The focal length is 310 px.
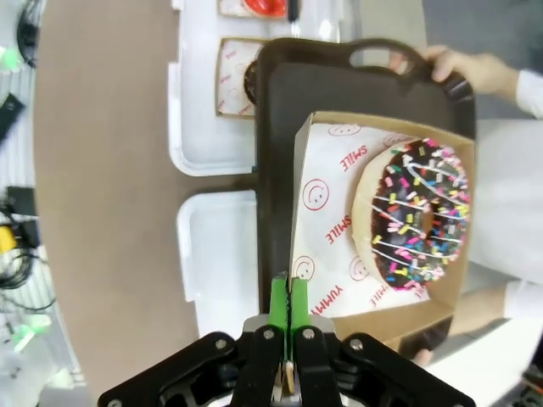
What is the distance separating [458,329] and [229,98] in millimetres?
605

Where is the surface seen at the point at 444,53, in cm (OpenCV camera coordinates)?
(20.8, -19.0, 29.7)

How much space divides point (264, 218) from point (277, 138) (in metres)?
0.073

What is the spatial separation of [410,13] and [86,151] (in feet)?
2.317

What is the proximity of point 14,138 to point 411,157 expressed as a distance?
0.742 metres

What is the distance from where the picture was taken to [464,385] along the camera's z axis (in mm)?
938

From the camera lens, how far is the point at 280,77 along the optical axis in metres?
0.268

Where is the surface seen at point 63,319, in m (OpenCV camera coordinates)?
(-0.395, 0.205, 0.460)

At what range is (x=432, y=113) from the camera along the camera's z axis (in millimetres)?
325

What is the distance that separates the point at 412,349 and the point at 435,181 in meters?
0.333

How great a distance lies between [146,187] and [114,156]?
74mm

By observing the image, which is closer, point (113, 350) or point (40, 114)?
point (40, 114)

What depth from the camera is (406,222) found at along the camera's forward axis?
0.151 m

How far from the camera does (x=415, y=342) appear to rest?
37.9 cm

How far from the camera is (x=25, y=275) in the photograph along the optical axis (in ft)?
1.772

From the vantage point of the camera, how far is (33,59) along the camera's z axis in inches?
18.26

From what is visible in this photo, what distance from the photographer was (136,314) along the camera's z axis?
500mm

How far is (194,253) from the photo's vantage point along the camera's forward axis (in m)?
0.501

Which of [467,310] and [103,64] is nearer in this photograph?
[103,64]

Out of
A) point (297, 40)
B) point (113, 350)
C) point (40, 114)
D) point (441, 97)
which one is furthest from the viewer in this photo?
point (113, 350)

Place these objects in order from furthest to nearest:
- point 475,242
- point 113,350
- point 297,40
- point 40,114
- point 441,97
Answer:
point 475,242, point 113,350, point 40,114, point 441,97, point 297,40

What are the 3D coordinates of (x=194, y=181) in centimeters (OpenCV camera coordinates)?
(-12.6, -4.8, 48.8)

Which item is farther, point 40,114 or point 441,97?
point 40,114
